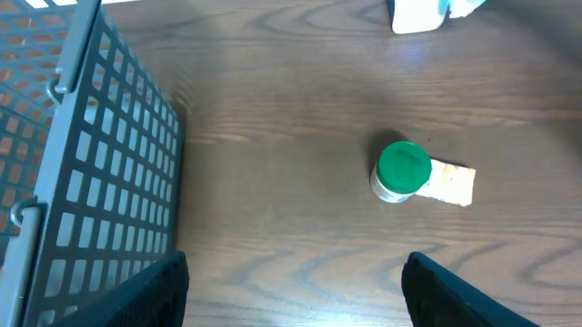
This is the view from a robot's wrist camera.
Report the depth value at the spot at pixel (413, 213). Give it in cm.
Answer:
43.7 centimetres.
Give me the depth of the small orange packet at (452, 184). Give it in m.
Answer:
0.441 metres.
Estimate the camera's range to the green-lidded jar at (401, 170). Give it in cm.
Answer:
36.8 centimetres.
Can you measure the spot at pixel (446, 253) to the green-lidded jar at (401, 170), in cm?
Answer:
15.4 centimetres.
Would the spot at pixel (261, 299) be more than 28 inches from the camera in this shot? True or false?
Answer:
False.
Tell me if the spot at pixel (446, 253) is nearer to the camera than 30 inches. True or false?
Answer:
True.
